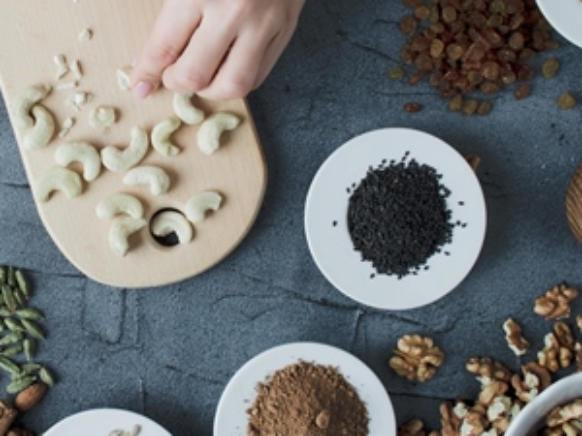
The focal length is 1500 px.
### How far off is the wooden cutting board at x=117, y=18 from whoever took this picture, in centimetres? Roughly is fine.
87cm, roughly.

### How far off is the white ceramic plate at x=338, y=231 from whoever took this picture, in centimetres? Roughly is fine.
88cm, roughly.

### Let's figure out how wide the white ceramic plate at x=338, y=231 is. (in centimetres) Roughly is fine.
Somewhere near 11cm.

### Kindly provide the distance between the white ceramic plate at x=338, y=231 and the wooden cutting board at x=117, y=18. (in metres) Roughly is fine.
It's about 0.18m.

